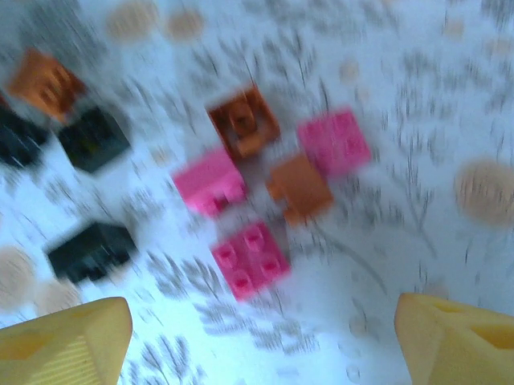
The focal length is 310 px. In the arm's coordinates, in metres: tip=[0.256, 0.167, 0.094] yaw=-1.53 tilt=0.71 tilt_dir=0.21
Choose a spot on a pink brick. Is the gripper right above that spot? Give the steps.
Pink brick: at (211, 184)
Spot straight below the gripper: (282, 295)
Gap right in the picture ≈ -0.031 m
Gap up in the picture ≈ 0.055 m
Picture right, in the arm's axes = (cos(yaw), sin(yaw)) = (cos(-1.53), sin(-1.53)) = (0.041, -0.999)
Picture up, in the arm's axes = (-sin(yaw), cos(yaw)) = (0.999, 0.041)
Move = gap right × picture right + gap up × picture up = -0.031 × (0.041, -0.999) + 0.055 × (0.999, 0.041) = (0.054, 0.033) m
Goal = tip + move = (0.256, 0.167) + (0.054, 0.033) = (0.310, 0.200) m
Length of the move = √(0.054² + 0.033²) = 0.063 m
Lined up (within 0.02 m)? 0.063 ≥ 0.02, so no
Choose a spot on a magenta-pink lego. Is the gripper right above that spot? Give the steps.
Magenta-pink lego: at (250, 260)
Spot straight below the gripper: (282, 295)
Gap right in the picture ≈ -0.013 m
Gap up in the picture ≈ 0.019 m
Picture right, in the arm's axes = (cos(yaw), sin(yaw)) = (cos(-1.53), sin(-1.53)) = (0.041, -0.999)
Picture up, in the arm's axes = (-sin(yaw), cos(yaw)) = (0.999, 0.041)
Move = gap right × picture right + gap up × picture up = -0.013 × (0.041, -0.999) + 0.019 × (0.999, 0.041) = (0.018, 0.014) m
Goal = tip + move = (0.256, 0.167) + (0.018, 0.014) = (0.274, 0.181) m
Length of the move = √(0.018² + 0.014²) = 0.023 m
Lined up (within 0.02 m)? 0.023 ≥ 0.02, so no
